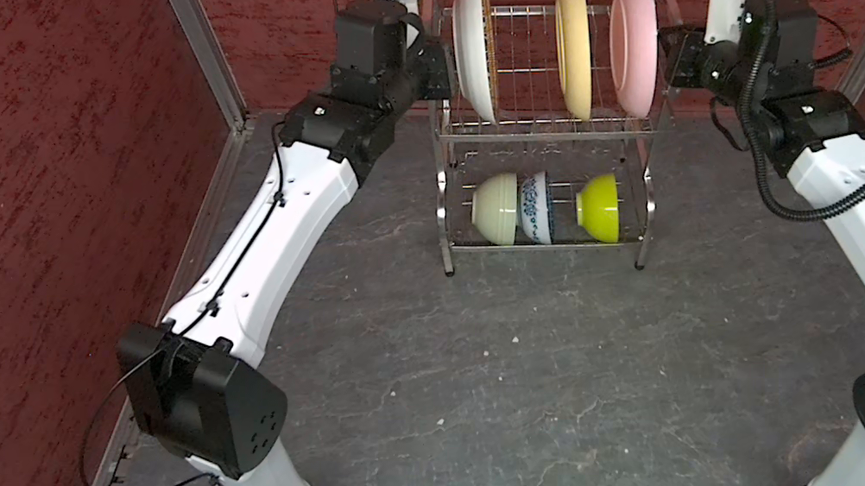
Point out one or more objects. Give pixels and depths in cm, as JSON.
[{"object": "lime green bowl", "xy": [598, 203], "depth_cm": 93.5}]
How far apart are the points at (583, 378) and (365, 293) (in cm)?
36.2
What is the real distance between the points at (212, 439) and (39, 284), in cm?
45.6
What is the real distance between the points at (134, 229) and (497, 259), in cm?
55.6
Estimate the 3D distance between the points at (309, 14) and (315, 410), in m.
0.651
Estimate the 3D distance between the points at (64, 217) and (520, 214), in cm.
59.7
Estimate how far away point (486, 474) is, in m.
0.820
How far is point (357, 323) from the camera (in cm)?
95.8
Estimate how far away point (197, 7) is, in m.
1.062
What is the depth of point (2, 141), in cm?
69.1
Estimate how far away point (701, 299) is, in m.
0.984
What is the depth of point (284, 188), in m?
0.511
